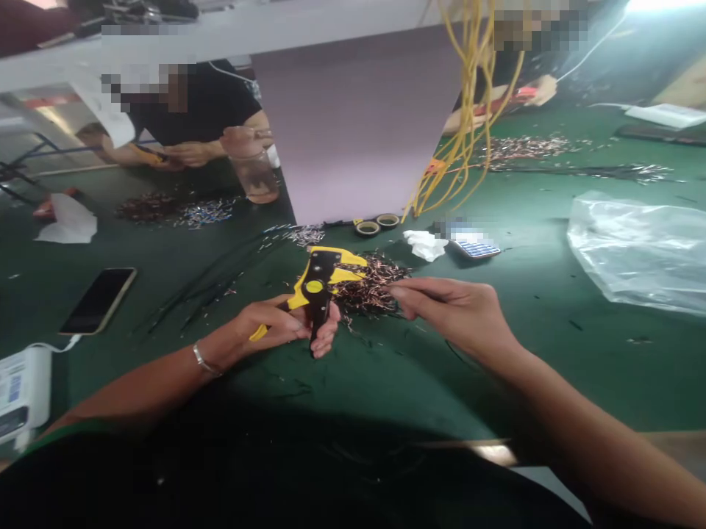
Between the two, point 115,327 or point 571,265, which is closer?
point 115,327

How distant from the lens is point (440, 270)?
43.5 cm

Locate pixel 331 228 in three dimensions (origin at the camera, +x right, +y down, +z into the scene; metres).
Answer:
(-0.048, -0.100, 0.487)

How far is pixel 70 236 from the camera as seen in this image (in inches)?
17.38

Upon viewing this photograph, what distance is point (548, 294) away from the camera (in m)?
0.42

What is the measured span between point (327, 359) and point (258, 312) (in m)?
0.15

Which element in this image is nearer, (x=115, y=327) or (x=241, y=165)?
(x=115, y=327)

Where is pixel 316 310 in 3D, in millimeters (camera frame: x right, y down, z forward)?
(-44, 70, 263)

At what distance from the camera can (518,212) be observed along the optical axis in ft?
1.79

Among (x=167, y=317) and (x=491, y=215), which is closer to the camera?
(x=167, y=317)

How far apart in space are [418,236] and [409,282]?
235mm

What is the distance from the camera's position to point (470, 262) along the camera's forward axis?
1.487 ft

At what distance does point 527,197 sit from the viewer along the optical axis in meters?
0.58

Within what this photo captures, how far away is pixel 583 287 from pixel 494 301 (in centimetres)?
30.4

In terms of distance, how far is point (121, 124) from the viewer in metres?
0.16

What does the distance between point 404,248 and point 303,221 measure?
21.5cm

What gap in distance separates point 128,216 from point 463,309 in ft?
2.44

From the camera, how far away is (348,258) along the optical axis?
266 mm

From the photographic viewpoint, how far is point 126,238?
452mm

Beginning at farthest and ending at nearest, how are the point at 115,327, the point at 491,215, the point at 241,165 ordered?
the point at 491,215 > the point at 241,165 > the point at 115,327

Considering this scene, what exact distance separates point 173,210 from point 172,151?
19.6 cm

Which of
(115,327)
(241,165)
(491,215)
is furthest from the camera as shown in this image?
(491,215)

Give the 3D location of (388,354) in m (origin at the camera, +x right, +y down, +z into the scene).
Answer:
(0.045, 0.167, 0.341)
